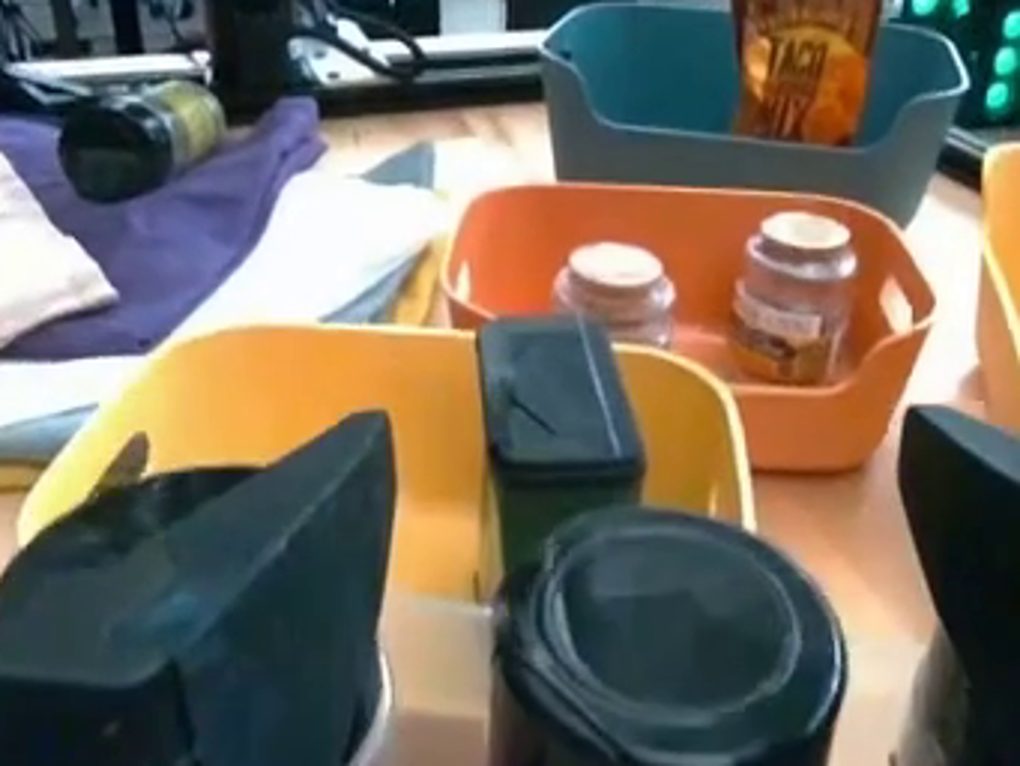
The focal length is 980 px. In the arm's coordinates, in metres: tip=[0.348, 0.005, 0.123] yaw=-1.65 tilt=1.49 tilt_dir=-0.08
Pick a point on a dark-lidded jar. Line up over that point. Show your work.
Dark-lidded jar: at (665, 626)
Where the gripper would land: (642, 516)
Gap right in the image ≈ 0.001 m
Gap up in the image ≈ -0.016 m
Image right, in the arm's axes = (cos(yaw), sin(yaw)) = (cos(-1.65), sin(-1.65)) = (-0.079, -0.997)
Image up, in the arm's axes = (-sin(yaw), cos(yaw)) = (0.997, -0.079)
Move = gap right × image right + gap up × image up = 0.001 × (-0.079, -0.997) + (-0.016) × (0.997, -0.079) = (-0.016, 0.000) m
Goal = tip + move = (0.348, 0.005) + (-0.016, 0.000) = (0.332, 0.005) m
Distance to move = √((-0.016)² + 0.000²) = 0.016 m
Lined up to begin with (within 0.02 m)? 0.016 < 0.02, so yes
